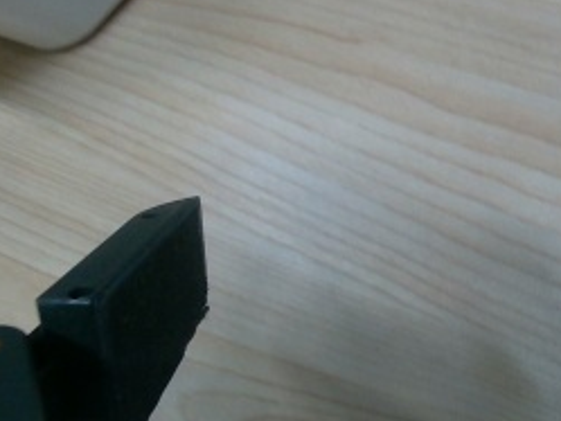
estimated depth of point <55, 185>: 16 centimeters
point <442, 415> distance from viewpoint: 11 centimeters
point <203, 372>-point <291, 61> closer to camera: point <203, 372>
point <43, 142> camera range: 17 centimeters
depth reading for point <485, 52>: 16 centimeters
